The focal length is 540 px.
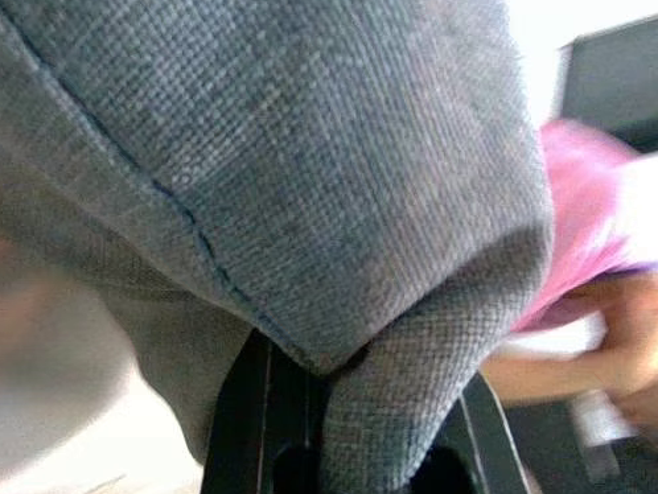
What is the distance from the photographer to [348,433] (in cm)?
6.2

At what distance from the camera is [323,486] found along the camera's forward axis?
0.064m

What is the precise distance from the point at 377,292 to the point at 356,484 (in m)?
0.021

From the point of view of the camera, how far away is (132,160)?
5.9 cm

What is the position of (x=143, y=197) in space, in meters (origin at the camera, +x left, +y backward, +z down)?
(0.021, -0.061, -0.006)

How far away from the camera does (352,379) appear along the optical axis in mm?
65

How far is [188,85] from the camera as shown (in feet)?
0.177

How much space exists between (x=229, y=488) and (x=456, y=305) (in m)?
0.033

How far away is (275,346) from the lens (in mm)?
68

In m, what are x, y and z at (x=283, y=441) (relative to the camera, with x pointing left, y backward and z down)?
(0.005, -0.064, 0.023)

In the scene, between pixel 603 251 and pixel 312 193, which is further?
pixel 603 251

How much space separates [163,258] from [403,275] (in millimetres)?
29

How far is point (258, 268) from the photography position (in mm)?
64

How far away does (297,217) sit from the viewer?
0.062 metres

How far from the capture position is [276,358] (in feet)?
0.227

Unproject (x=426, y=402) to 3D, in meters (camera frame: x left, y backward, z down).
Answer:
(-0.011, -0.062, 0.017)

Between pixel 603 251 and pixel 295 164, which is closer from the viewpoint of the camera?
pixel 295 164

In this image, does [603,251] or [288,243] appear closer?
[288,243]

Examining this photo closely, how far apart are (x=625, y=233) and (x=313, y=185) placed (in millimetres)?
675

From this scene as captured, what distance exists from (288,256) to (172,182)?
1.6cm
